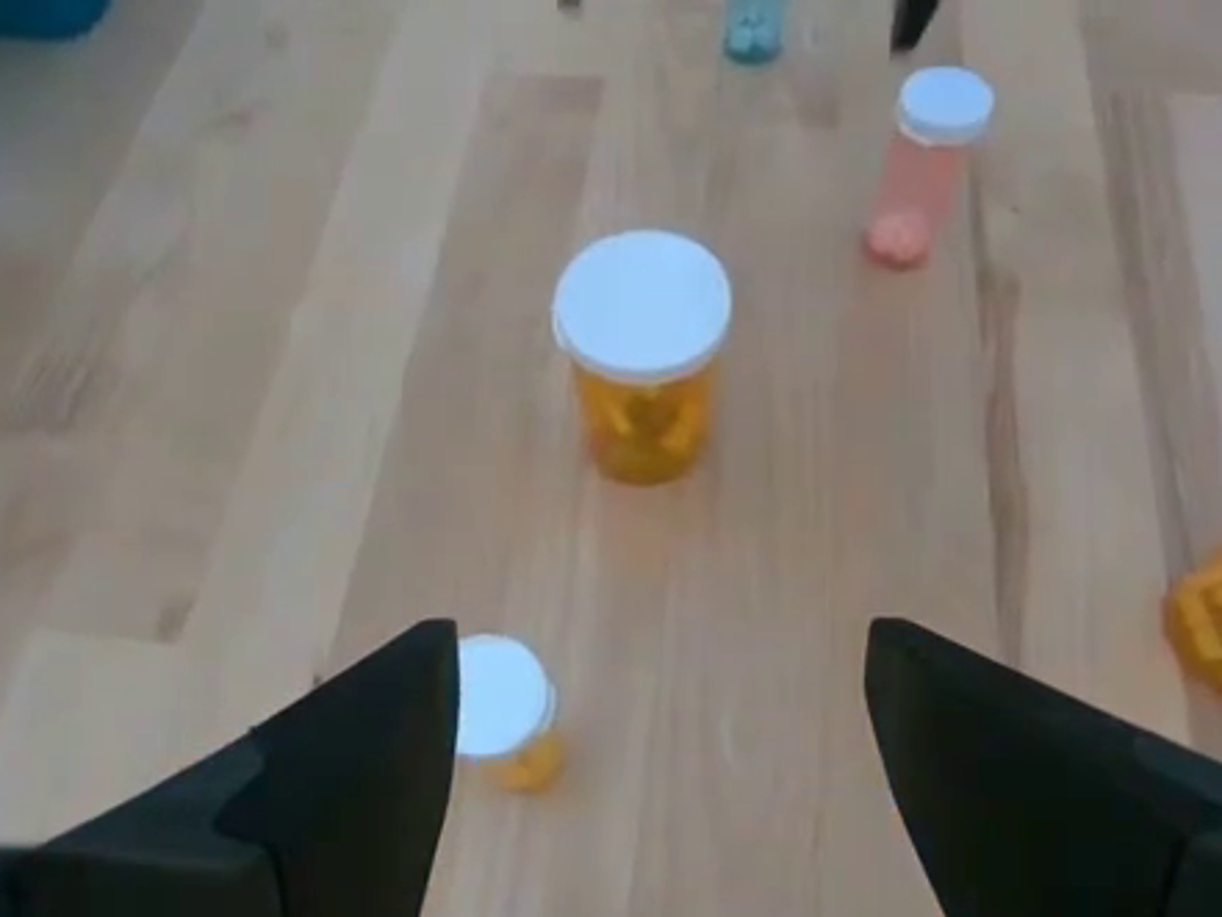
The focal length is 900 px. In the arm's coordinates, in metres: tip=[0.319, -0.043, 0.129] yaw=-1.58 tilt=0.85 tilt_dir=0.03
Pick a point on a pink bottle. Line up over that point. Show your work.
Pink bottle: at (946, 95)
Going straight down, the gripper lands at: (649, 842)
Offset right in the image ≈ 0.090 m
Offset up in the image ≈ 0.193 m
Image right, in the arm's axes = (cos(yaw), sin(yaw)) = (cos(-1.58), sin(-1.58)) = (-0.009, -1.000)
Image up, in the arm's axes = (-sin(yaw), cos(yaw)) = (1.000, -0.009)
Move = offset right * image right + offset up * image up = 0.090 * (-0.009, -1.000) + 0.193 * (1.000, -0.009) = (0.192, -0.092) m
New position = tip + move = (0.319, -0.043) + (0.192, -0.092) = (0.511, -0.135) m
Distance to move = sqrt(0.192^2 + (-0.092)^2) = 0.213 m
Lined up already (within 0.02 m)? 0.213 >= 0.02, so no
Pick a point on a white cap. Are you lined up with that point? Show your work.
White cap: at (644, 292)
Going straight down, the gripper lands at: (649, 842)
Offset right in the image ≈ 0.001 m
Offset up in the image ≈ 0.121 m
Image right, in the arm's axes = (cos(yaw), sin(yaw)) = (cos(-1.58), sin(-1.58)) = (-0.009, -1.000)
Image up, in the arm's axes = (-sin(yaw), cos(yaw)) = (1.000, -0.009)
Move = offset right * image right + offset up * image up = 0.001 * (-0.009, -1.000) + 0.121 * (1.000, -0.009) = (0.121, -0.002) m
New position = tip + move = (0.319, -0.043) + (0.121, -0.002) = (0.440, -0.045) m
Distance to move = sqrt(0.121^2 + (-0.002)^2) = 0.121 m
Lined up (within 0.02 m)? 0.121 >= 0.02, so no
